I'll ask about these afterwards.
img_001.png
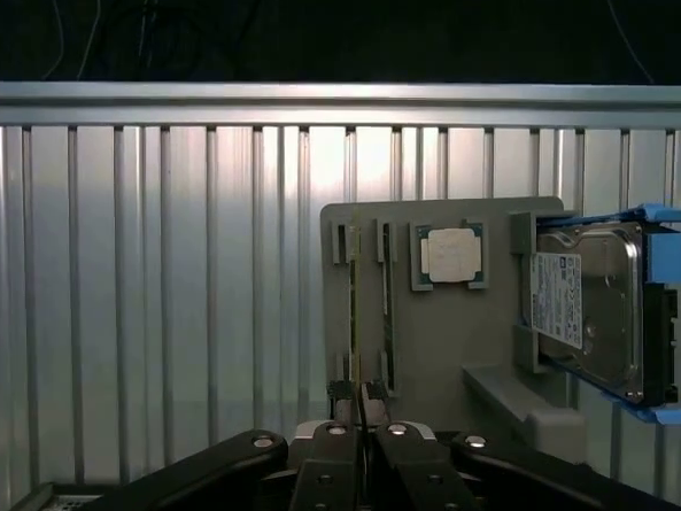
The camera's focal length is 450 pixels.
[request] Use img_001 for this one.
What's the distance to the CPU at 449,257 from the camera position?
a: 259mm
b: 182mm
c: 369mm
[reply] c
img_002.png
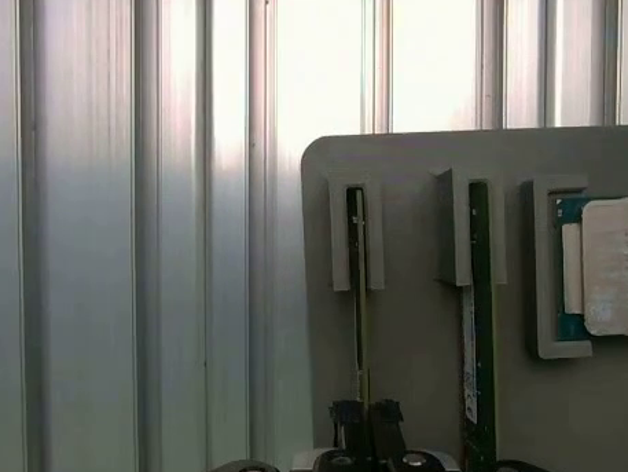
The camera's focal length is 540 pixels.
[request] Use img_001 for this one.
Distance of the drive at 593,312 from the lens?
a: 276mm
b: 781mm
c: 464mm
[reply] a
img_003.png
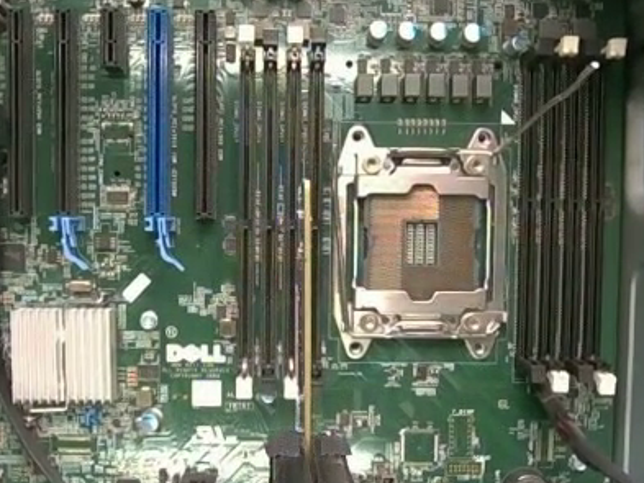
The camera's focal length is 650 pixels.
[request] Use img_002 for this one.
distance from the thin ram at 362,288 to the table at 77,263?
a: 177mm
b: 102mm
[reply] b
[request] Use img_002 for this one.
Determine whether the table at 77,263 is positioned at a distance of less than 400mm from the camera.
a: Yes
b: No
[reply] a
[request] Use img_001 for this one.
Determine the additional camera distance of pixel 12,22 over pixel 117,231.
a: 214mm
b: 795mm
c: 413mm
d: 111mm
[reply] b
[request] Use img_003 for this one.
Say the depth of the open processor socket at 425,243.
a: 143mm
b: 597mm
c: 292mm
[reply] c
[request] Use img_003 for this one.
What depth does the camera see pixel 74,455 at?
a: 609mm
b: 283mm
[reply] b
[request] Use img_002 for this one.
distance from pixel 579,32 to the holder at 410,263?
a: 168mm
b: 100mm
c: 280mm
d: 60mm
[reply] b
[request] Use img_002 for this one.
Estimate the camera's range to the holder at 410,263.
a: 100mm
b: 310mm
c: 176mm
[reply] c
